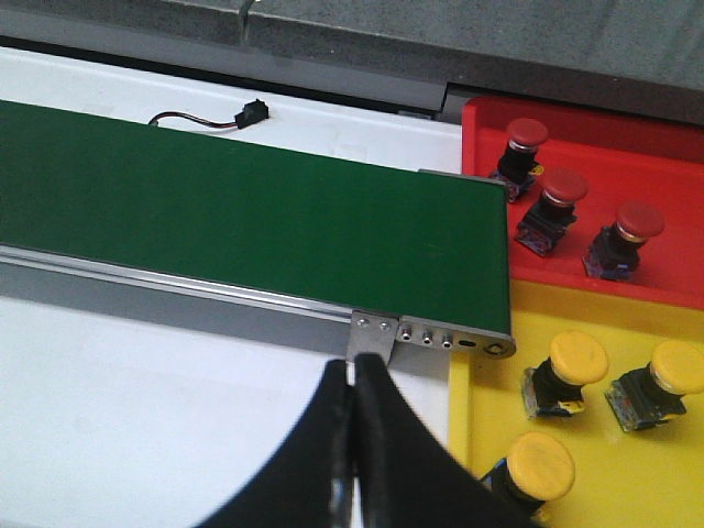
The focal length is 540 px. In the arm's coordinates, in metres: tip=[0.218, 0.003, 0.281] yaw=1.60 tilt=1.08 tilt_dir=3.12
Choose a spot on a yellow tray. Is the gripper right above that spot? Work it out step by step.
Yellow tray: at (641, 477)
Spot straight below the gripper: below the picture
Gap right in the picture ≈ 0.220 m
Gap up in the picture ≈ 0.080 m
Picture right, in the arm's axes = (cos(yaw), sin(yaw)) = (cos(1.60), sin(1.60)) = (-0.029, 1.000)
Picture up, in the arm's axes = (-sin(yaw), cos(yaw)) = (-1.000, -0.029)
Move = gap right · picture right + gap up · picture up = 0.220 · (-0.029, 1.000) + 0.080 · (-1.000, -0.029) = (-0.086, 0.218) m
Target = tip + move = (0.218, 0.003) + (-0.086, 0.218) = (0.132, 0.221) m
Distance to move = √((-0.086)² + 0.218²) = 0.234 m
Lined up (within 0.02 m)? 0.234 ≥ 0.02, so no
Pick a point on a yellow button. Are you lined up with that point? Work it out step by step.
Yellow button: at (541, 464)
Spot straight below the gripper: below the picture
Gap right in the picture ≈ 0.119 m
Gap up in the picture ≈ 0.060 m
Picture right, in the arm's axes = (cos(yaw), sin(yaw)) = (cos(1.60), sin(1.60)) = (-0.029, 1.000)
Picture up, in the arm's axes = (-sin(yaw), cos(yaw)) = (-1.000, -0.029)
Move = gap right · picture right + gap up · picture up = 0.119 · (-0.029, 1.000) + 0.060 · (-1.000, -0.029) = (-0.063, 0.117) m
Target = tip + move = (0.218, 0.003) + (-0.063, 0.117) = (0.155, 0.120) m
Distance to move = √((-0.063)² + 0.117²) = 0.133 m
Lined up (within 0.02 m)? 0.133 ≥ 0.02, so no
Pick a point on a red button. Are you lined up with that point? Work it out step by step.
Red button: at (529, 132)
Spot straight below the gripper: below the picture
Gap right in the picture ≈ 0.177 m
Gap up in the picture ≈ 0.356 m
Picture right, in the arm's axes = (cos(yaw), sin(yaw)) = (cos(1.60), sin(1.60)) = (-0.029, 1.000)
Picture up, in the arm's axes = (-sin(yaw), cos(yaw)) = (-1.000, -0.029)
Move = gap right · picture right + gap up · picture up = 0.177 · (-0.029, 1.000) + 0.356 · (-1.000, -0.029) = (-0.361, 0.167) m
Target = tip + move = (0.218, 0.003) + (-0.361, 0.167) = (-0.143, 0.170) m
Distance to move = √((-0.361)² + 0.167²) = 0.398 m
Lined up (within 0.02 m)? 0.398 ≥ 0.02, so no
